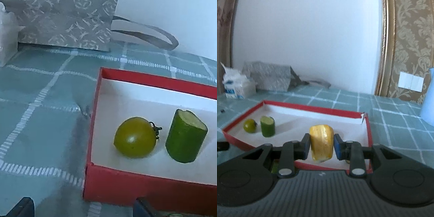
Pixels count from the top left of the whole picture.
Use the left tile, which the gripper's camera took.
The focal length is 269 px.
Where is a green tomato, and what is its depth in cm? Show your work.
Pixel: (135, 137)
Endpoints: (116, 129), (155, 146)
Span in the image = √((155 − 116)² + (146 − 129)²) = 43 px
Real span ≈ 3.5 cm
Distance = focal length × real span ÷ span in the image = 269 × 3.5 ÷ 43 = 21.9 cm
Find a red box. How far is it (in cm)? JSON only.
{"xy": [190, 191], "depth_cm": 17.1}
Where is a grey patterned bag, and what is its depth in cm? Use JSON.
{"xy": [61, 14], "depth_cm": 45.5}
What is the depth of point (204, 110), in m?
0.33
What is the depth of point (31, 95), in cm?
31.4
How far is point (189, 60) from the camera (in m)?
0.54
